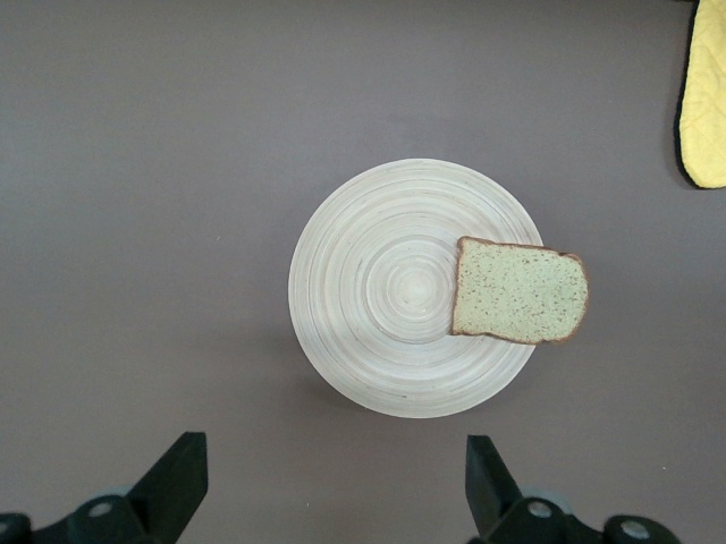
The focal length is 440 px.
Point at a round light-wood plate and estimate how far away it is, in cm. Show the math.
Position in the image: (387, 295)
Edge pixels: (403, 417), (422, 158)
Span in the image = √((422 - 403)² + (417 - 158)²) = 260 px
Physical span ≈ 29.9 cm
Depth = focal length × physical span / span in the image = 440 × 29.9 / 260 = 50.6 cm
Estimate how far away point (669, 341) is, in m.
0.53
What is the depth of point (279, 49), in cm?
51.5
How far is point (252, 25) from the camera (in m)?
0.51
